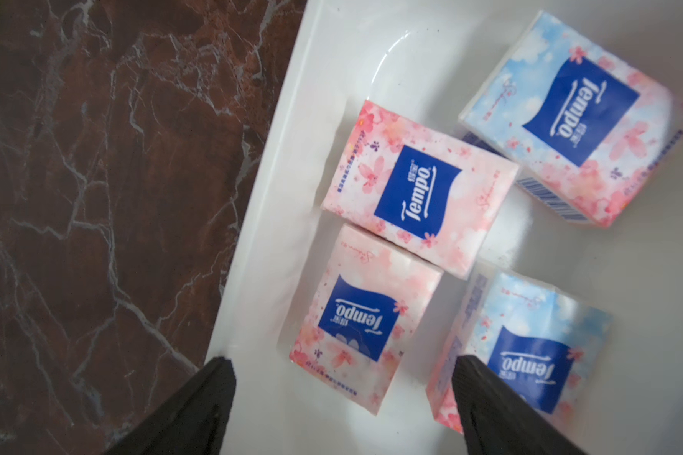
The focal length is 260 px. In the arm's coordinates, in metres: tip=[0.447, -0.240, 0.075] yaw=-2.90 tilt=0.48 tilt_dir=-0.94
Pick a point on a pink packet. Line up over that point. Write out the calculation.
Pink packet: pixel (378, 284)
Where the gripper would land: (354, 333)
Gap right in the image ~ 0.011 m
Gap up in the image ~ 0.022 m
Image right, in the arm's axes = (cos(yaw), sin(yaw)) = (cos(-2.90), sin(-2.90)) = (-0.971, -0.239)
Image up, in the arm's axes = (-sin(yaw), cos(yaw)) = (0.239, -0.971)
Move = gap right * image right + gap up * image up = 0.011 * (-0.971, -0.239) + 0.022 * (0.239, -0.971) = (-0.005, -0.024) m
Target = tip + move = (0.447, -0.240) + (-0.005, -0.024) = (0.442, -0.264) m
Distance to move = sqrt((-0.005)**2 + (-0.024)**2) = 0.025 m
Lined up before the move (within 0.02 m)? 0.025 >= 0.02, so no
